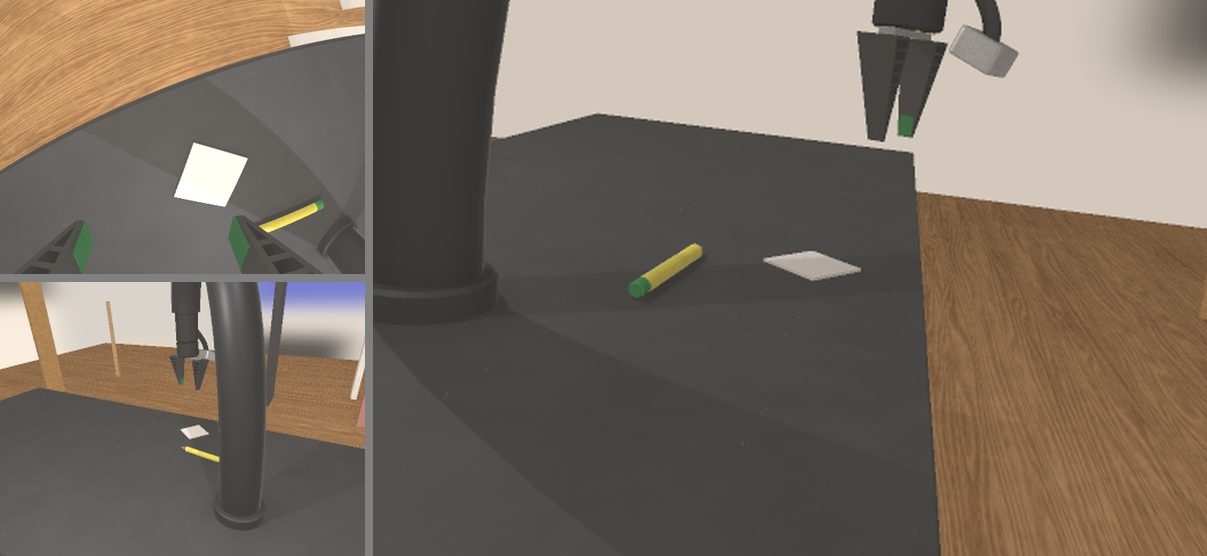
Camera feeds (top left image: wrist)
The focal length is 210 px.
The lateral shift required before the jaws line up with the marker is 16.8 centimetres right.
The gap from the gripper tips to the tile is around 12.3 centimetres.
